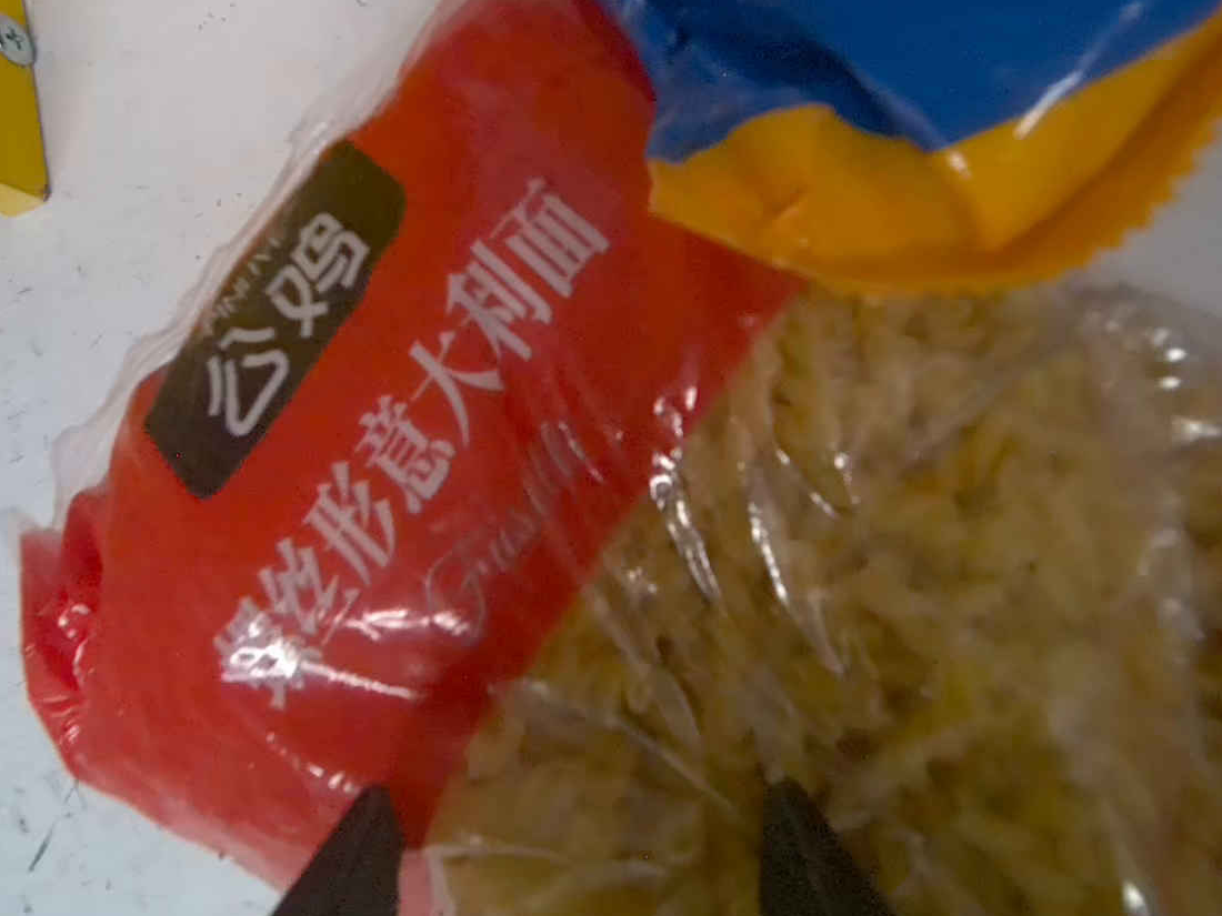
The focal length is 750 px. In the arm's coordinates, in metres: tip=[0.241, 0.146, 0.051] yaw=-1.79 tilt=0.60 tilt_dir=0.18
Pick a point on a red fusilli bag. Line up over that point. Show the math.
Red fusilli bag: pixel (442, 432)
Going straight down, the gripper lands at: (572, 822)
Gap right in the image ≈ -0.014 m
Gap up in the image ≈ 0.046 m
Image right, in the arm's axes = (cos(yaw), sin(yaw)) = (cos(-1.79), sin(-1.79)) = (-0.217, -0.976)
Image up, in the arm's axes = (-sin(yaw), cos(yaw)) = (0.976, -0.217)
Move = gap right · image right + gap up · image up = -0.014 · (-0.217, -0.976) + 0.046 · (0.976, -0.217) = (0.048, 0.004) m
Goal = tip + move = (0.241, 0.146) + (0.048, 0.004) = (0.289, 0.150) m
Distance to move = √(0.048² + 0.004²) = 0.048 m
Lined up to begin with (within 0.02 m)? 0.048 ≥ 0.02, so no
